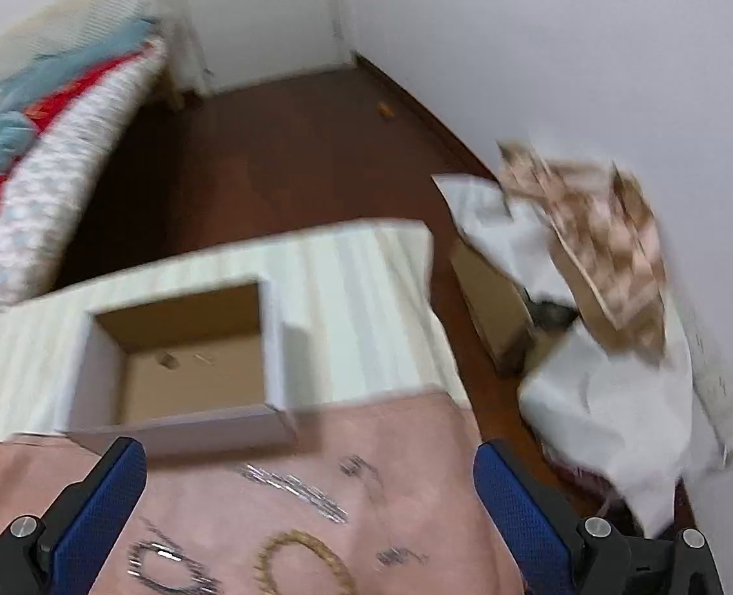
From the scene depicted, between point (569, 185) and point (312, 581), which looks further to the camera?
point (569, 185)

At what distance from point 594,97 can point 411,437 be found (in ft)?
2.510

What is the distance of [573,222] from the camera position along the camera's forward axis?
72.4 cm

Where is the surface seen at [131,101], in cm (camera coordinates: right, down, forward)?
(-75.5, -68.8, 105.0)

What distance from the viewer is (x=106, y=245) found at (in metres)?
1.173

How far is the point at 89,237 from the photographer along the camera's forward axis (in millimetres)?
1208

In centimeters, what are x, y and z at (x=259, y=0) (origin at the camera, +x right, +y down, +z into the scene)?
(-50.4, -164.7, 167.4)

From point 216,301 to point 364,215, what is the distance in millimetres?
912

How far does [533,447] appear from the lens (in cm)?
71.6

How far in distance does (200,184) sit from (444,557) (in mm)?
1445

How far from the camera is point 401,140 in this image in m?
1.488

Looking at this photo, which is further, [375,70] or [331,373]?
[375,70]

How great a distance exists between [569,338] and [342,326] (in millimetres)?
482

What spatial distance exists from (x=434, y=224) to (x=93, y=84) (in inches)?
50.95

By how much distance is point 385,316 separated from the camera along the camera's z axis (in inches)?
14.82

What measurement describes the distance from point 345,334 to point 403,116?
1.534 m

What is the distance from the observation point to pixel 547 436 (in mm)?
635

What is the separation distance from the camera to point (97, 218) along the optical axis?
1282 millimetres

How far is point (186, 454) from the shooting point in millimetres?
285

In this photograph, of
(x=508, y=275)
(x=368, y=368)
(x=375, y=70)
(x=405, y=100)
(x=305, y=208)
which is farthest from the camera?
(x=375, y=70)

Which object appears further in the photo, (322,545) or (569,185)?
(569,185)

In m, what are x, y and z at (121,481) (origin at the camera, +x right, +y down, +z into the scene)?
(-0.059, 0.045, 0.076)

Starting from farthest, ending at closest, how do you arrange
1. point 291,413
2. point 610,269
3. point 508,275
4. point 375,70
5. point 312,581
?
point 375,70
point 508,275
point 610,269
point 291,413
point 312,581
